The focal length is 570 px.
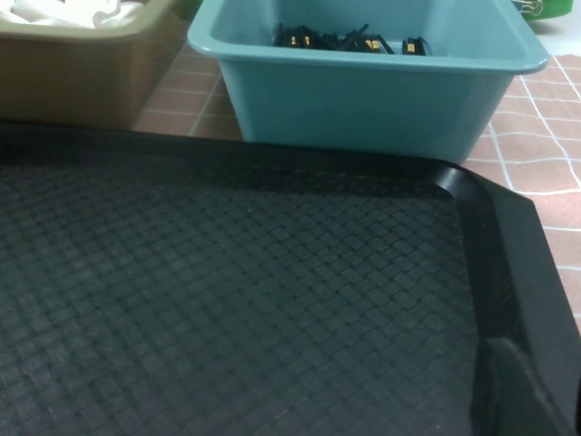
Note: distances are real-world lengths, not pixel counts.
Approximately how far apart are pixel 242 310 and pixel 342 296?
0.054 metres

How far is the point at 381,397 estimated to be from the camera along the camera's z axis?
0.857 ft

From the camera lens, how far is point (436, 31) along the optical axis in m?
0.578

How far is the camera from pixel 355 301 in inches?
12.11

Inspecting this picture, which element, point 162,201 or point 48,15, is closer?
point 162,201

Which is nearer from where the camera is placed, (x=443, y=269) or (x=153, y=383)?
(x=153, y=383)

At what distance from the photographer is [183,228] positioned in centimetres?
35.5

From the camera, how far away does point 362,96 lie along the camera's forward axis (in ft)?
1.224

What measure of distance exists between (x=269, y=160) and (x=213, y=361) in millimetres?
169

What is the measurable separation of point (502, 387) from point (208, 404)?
195mm

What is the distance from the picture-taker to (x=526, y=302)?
0.272 m

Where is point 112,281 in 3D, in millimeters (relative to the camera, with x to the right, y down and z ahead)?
(-97, 35, 322)

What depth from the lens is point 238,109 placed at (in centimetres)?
39.6

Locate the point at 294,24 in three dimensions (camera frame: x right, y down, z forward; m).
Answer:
(0.005, -0.206, 0.614)

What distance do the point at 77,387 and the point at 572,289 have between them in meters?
0.272

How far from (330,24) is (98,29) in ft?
0.984

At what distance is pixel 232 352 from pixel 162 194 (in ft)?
0.456

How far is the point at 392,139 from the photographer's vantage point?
404 millimetres

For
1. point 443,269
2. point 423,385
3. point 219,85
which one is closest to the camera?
point 423,385

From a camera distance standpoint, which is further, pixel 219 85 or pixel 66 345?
pixel 219 85

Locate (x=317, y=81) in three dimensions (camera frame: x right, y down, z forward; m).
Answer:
(0.017, -0.087, 0.365)

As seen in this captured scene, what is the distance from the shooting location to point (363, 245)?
34.3cm

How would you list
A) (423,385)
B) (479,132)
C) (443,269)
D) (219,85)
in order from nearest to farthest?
(423,385), (443,269), (479,132), (219,85)
